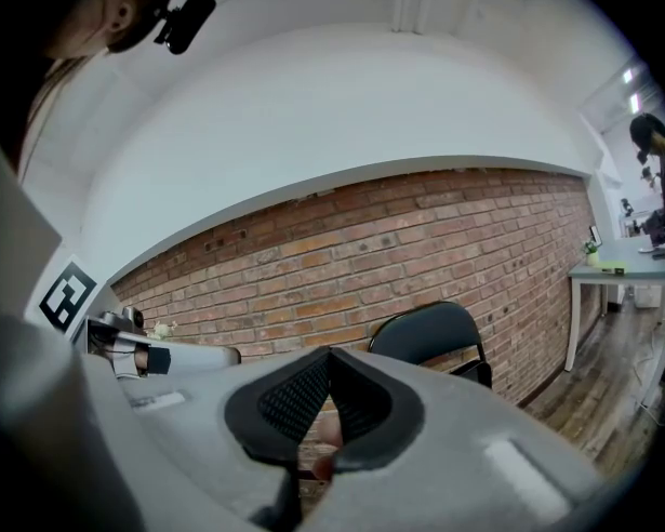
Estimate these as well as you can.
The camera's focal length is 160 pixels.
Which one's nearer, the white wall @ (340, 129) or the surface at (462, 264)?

the white wall @ (340, 129)

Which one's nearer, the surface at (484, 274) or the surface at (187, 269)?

the surface at (484, 274)

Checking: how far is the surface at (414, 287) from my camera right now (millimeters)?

about 549 mm

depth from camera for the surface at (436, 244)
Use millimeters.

about 552 mm

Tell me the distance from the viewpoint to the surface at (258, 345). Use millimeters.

about 582 mm

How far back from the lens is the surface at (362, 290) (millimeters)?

about 564 mm

